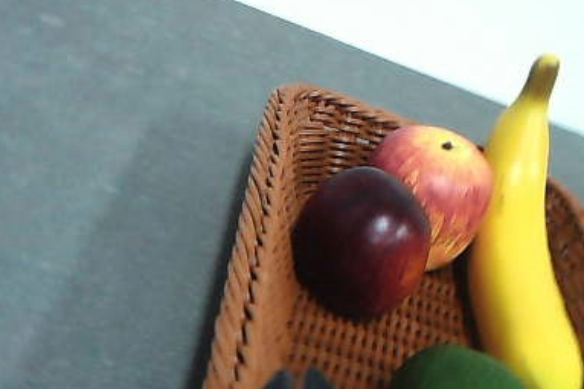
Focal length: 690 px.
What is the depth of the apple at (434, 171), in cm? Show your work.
Actual span: about 6.8 cm
Opposite edges: (411, 125), (470, 240)
Span in pixels = sqrt((470 - 411)^2 + (240 - 125)^2) = 129 px
Distance = focal length * actual span / span in pixels = 690 * 6.8 / 129 = 36.4 cm
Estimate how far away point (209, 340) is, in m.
0.293
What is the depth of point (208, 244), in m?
0.346
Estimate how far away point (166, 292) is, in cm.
30.8
